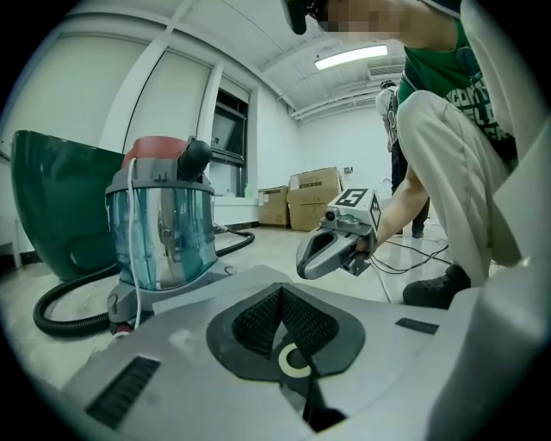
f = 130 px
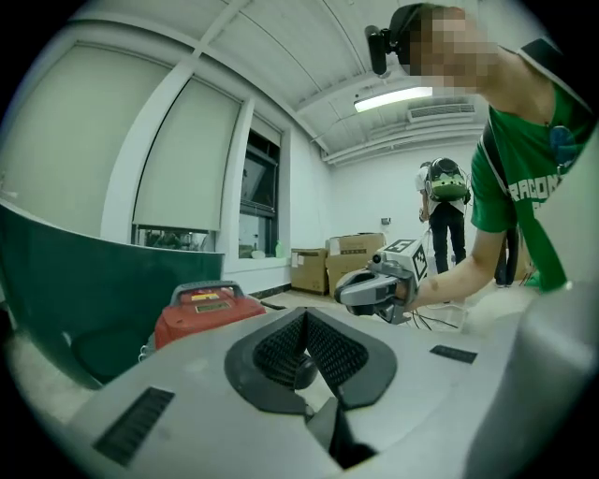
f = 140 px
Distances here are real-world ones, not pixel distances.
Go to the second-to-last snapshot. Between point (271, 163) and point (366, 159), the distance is 186 cm.
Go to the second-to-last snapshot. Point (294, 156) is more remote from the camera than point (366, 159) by 55 cm.
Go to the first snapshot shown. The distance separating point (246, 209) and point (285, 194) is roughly 58 cm.
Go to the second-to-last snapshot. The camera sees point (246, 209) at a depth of 174 cm.
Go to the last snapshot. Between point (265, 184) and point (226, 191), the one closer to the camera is point (226, 191).
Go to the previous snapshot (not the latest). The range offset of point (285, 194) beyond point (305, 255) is 133 cm.
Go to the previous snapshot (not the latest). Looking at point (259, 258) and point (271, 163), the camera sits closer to point (259, 258).
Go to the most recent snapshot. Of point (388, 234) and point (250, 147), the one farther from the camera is point (388, 234).
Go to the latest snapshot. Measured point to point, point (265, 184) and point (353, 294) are 206 cm apart.
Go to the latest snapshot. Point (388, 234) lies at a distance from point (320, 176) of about 174 cm.
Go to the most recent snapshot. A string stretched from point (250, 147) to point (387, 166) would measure 257 cm.
